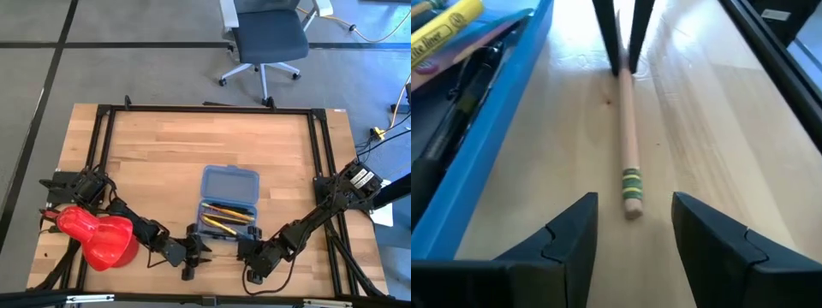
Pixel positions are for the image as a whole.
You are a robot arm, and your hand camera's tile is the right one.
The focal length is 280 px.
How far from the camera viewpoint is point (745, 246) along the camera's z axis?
0.07 metres

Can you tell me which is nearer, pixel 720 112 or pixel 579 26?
pixel 720 112

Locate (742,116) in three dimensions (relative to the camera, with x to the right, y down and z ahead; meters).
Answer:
(0.081, -0.024, 0.182)

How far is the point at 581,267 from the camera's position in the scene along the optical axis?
0.07 meters

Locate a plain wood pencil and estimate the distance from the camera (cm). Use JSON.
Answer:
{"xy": [629, 129], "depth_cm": 14.5}

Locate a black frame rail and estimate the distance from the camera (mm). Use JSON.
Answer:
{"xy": [804, 78], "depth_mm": 206}

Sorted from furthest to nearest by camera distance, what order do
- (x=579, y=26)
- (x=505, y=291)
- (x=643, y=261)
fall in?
(x=579, y=26) → (x=643, y=261) → (x=505, y=291)

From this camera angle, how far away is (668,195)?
0.442 feet

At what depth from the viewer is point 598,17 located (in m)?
0.16

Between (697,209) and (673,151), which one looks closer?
(697,209)

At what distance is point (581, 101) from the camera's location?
16.5cm

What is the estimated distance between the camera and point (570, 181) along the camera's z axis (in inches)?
5.11

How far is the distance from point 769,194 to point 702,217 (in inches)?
3.32

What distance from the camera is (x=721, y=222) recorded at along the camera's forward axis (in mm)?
78

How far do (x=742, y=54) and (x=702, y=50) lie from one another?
3.5cm

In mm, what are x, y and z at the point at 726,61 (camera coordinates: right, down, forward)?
(85, -72, 221)

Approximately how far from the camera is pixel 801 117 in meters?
0.19

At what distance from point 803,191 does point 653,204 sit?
85 millimetres

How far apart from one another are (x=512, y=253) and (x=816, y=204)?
15.4 centimetres
